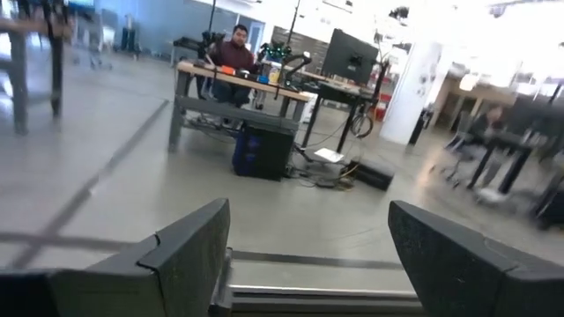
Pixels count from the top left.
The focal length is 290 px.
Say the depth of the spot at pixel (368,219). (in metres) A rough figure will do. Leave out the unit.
2.1
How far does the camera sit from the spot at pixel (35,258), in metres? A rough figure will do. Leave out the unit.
1.1
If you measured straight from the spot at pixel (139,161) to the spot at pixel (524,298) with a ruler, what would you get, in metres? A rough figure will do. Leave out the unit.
2.2
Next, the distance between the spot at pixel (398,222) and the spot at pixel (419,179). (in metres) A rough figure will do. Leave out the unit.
3.5
